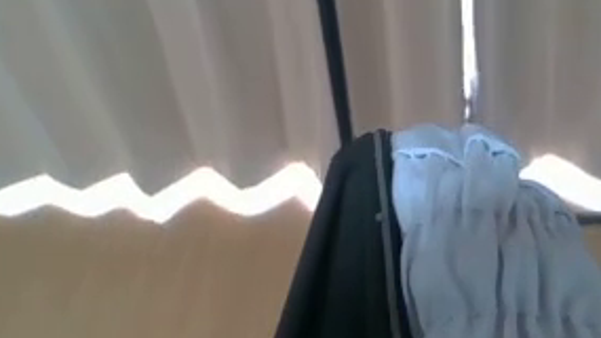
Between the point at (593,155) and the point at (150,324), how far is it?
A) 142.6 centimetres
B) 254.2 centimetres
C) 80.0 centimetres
C)
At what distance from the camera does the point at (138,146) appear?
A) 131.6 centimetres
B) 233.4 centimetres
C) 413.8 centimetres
A)
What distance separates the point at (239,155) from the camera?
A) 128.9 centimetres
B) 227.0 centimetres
A)
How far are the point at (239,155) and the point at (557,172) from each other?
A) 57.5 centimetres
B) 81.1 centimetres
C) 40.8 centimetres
A)
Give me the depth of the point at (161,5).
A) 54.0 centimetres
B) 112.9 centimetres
B)
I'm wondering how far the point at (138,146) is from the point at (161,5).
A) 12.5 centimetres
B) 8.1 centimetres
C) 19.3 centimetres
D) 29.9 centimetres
D)
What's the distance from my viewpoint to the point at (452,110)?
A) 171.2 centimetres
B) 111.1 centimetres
B)
